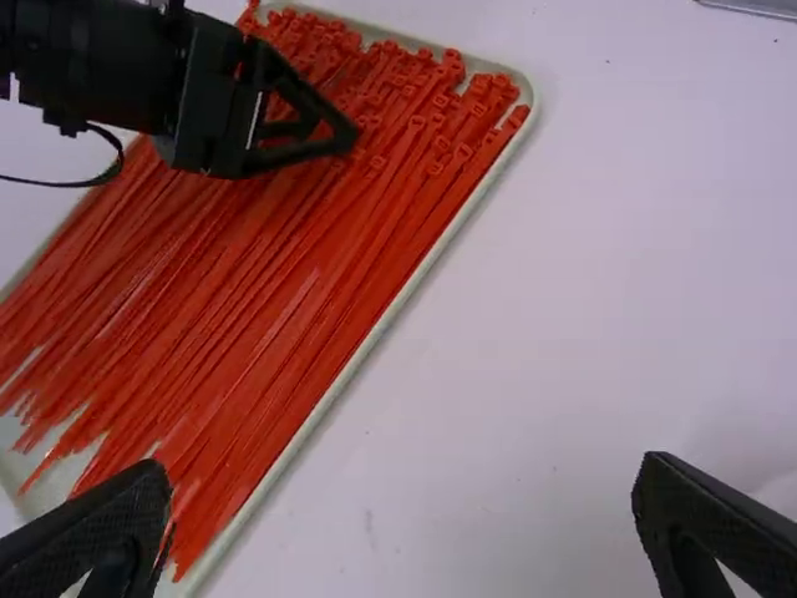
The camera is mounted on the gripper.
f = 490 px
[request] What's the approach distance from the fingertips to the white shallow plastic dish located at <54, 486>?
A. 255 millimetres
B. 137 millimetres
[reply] B.
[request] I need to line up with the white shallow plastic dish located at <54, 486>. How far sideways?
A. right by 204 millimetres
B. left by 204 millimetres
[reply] B.
